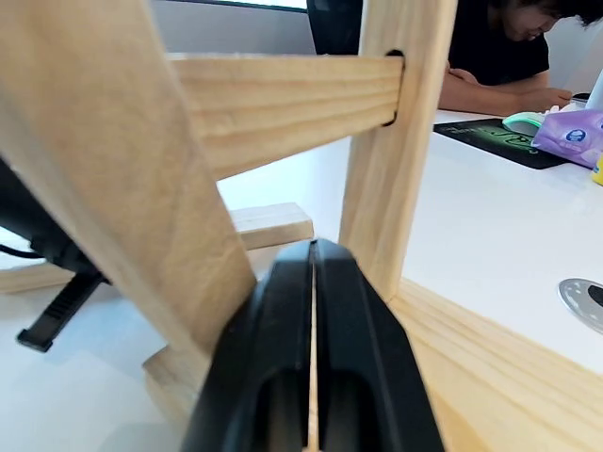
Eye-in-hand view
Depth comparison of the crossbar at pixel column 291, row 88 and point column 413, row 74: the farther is point column 413, row 74.
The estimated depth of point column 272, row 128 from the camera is 3.1 inches.
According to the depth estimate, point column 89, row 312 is 6.8 inches from the camera.
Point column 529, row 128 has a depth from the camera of 23.4 inches.
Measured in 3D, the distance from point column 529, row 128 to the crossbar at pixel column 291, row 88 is 28.4 inches.
